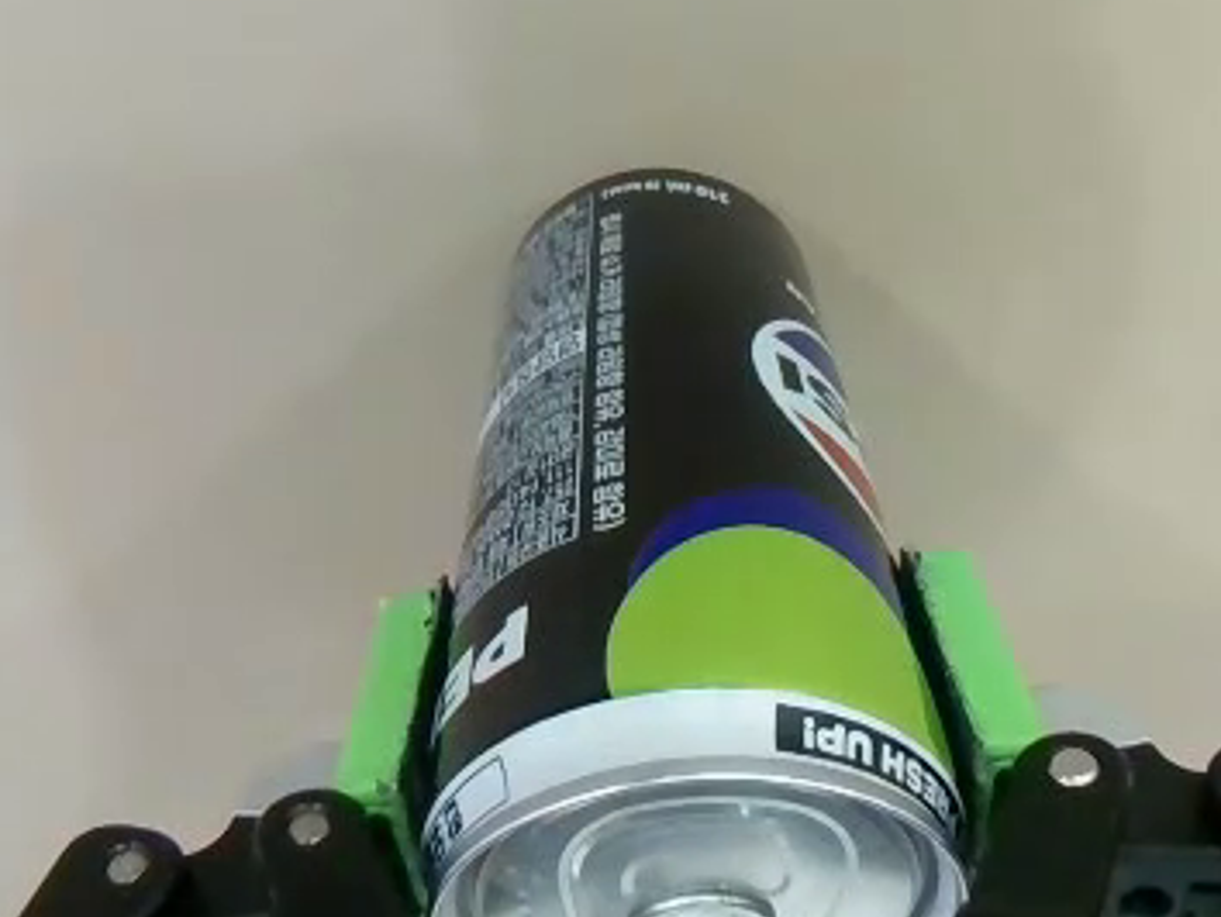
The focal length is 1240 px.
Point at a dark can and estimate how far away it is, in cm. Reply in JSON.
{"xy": [691, 825], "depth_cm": 10.1}
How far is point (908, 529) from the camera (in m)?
0.265
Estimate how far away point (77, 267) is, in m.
0.236
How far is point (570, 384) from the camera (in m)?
0.156
